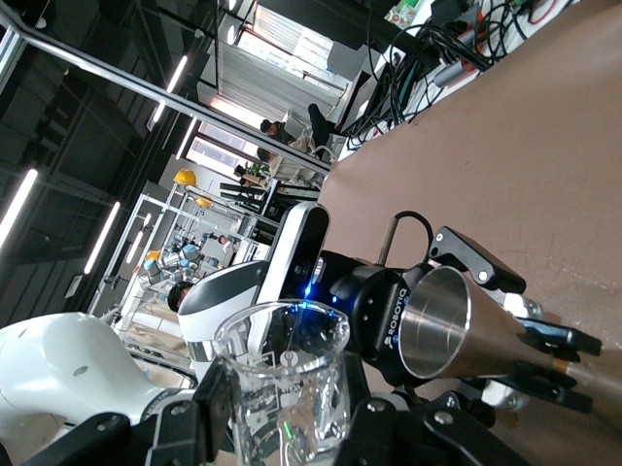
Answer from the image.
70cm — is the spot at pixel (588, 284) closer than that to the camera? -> Yes.
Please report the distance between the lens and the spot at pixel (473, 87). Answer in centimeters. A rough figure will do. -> 63cm.
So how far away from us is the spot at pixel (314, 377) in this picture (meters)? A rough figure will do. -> 0.13m.
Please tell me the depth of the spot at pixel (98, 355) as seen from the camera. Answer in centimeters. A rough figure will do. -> 40cm.
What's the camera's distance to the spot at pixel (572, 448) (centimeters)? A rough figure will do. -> 27cm.
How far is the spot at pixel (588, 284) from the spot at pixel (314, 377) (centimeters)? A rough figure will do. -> 29cm.
